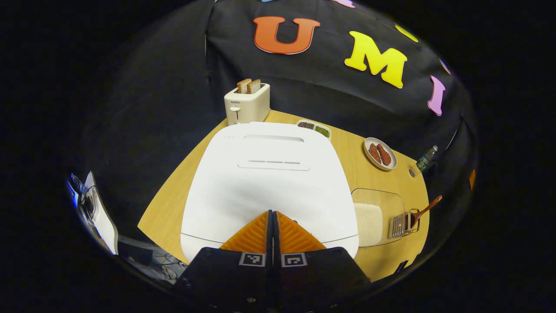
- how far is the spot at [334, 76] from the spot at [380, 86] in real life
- Looks like 0.245 m.
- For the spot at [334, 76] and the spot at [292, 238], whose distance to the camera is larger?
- The spot at [334, 76], I'd say.
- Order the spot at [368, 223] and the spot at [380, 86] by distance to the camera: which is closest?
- The spot at [368, 223], it seems.
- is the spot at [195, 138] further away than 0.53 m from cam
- yep
